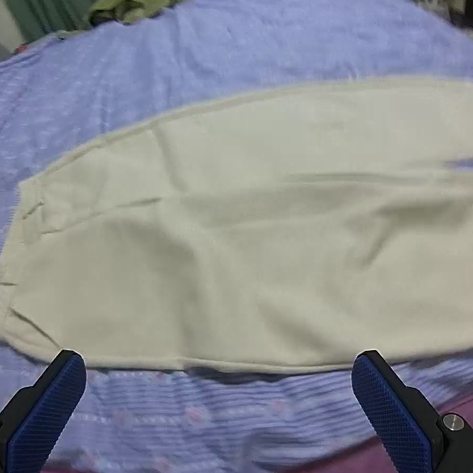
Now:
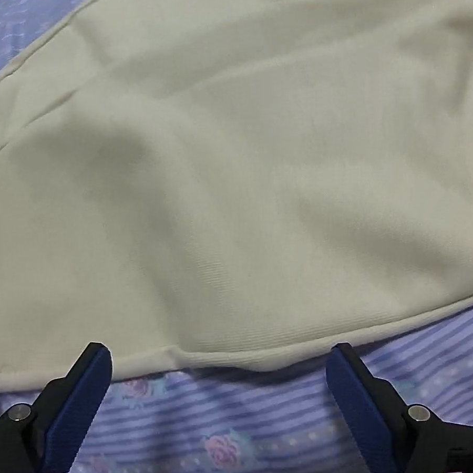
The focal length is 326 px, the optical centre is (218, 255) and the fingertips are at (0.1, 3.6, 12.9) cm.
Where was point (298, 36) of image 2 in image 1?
[288, 207]
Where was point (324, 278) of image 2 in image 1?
[263, 338]
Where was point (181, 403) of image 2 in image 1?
[179, 387]
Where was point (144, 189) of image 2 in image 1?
[187, 277]
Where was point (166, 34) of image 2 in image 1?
[217, 178]
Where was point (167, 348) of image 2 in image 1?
[178, 358]
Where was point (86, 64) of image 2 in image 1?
[161, 173]
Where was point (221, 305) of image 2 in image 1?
[213, 340]
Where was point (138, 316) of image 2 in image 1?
[167, 338]
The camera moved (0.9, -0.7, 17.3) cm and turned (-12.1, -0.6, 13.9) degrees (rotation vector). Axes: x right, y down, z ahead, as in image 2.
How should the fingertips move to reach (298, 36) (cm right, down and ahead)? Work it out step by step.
Match in image 1: (288, 207)
Lens distortion: too large to triangulate
Estimated depth ~ 16.3 cm
Right of the camera ~ 4.9 cm
Down from the camera ~ -13.5 cm
Offset = (right, down, depth) - fingertips = (4.9, -13.5, 16.3) - (0.1, 3.6, 12.9) = (4.8, -17.1, 3.4) cm
Between the fingers? no
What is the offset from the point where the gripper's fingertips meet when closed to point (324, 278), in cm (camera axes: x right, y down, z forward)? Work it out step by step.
Match in image 1: (263, 338)
Lens distortion: small
Corrected for the turn = (263, 338) rotated by (12.1, 0.6, -13.9) degrees = (275, 255)
Parallax in x = 275 - 324 = -49 px
Pixels from centre = 275 - 218 = 57 px
Depth = (focal length * move right - pixels from centre * move ahead) / parallax = (326 * 0.9 - 57 * 17.3) / (-49) = (293.4 - 986.1) / (-49) = -692.7 / (-49) = 14.1 cm
Right of the camera ~ 4.8 cm
Down from the camera ~ 1.0 cm
Offset = (right, down, depth) - fingertips = (4.8, 1.0, 14.1) - (0.1, 3.6, 12.9) = (4.7, -2.6, 1.2) cm
Between the fingers? no
